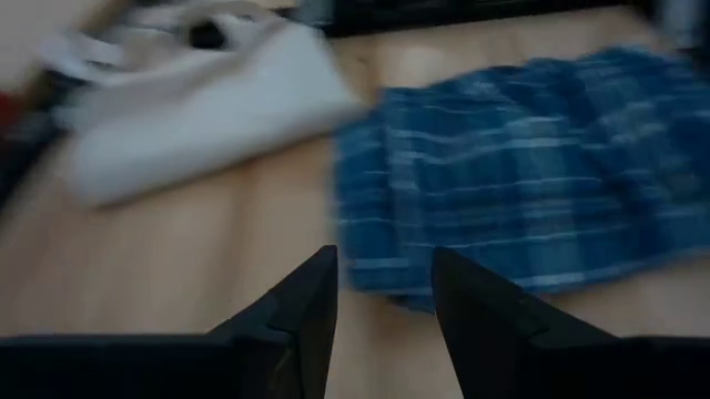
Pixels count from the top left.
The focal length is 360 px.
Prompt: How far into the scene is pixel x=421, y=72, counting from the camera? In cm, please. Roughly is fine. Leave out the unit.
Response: 43

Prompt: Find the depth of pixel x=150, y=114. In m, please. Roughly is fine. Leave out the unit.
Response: 0.39

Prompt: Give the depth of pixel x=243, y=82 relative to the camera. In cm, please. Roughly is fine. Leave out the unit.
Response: 41

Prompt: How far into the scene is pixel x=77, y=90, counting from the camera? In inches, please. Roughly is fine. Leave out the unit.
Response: 18

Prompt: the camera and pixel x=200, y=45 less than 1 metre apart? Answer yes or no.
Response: Yes

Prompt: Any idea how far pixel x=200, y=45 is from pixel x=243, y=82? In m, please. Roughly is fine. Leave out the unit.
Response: 0.13

